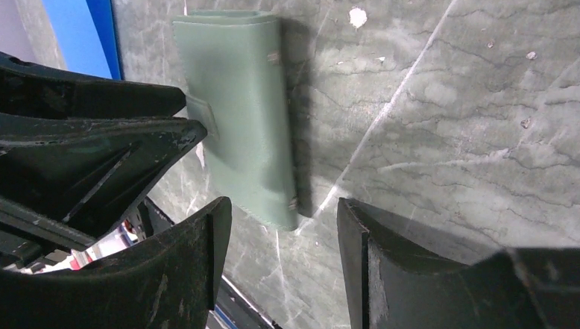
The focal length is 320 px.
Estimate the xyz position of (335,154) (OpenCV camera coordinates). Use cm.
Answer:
(2.1, -0.5, 14.5)

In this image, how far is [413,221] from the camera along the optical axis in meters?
0.128

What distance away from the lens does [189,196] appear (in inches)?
11.24

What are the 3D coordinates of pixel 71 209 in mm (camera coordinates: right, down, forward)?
(-102, 21, 152)

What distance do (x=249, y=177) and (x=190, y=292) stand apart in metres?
0.083

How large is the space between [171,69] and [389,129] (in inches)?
6.53

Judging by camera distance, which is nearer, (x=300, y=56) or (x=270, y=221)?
(x=300, y=56)

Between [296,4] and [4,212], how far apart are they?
146mm

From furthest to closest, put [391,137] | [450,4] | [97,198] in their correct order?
[97,198] → [391,137] → [450,4]

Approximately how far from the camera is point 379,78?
0.117 meters

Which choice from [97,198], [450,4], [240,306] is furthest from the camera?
[240,306]

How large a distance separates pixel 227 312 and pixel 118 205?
200mm

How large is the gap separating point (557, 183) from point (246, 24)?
0.380ft

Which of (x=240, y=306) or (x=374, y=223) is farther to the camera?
(x=240, y=306)

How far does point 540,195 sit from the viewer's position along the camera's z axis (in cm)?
9.3

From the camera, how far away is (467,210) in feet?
0.362

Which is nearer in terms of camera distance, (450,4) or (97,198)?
(450,4)

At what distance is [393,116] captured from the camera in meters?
0.118

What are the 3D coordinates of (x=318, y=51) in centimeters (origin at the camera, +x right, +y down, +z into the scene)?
(1.2, -4.6, 13.1)

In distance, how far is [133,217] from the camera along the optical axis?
1.342 feet

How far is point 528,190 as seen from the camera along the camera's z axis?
95 millimetres

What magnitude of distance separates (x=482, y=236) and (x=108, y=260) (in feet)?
0.379

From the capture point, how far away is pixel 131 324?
62mm
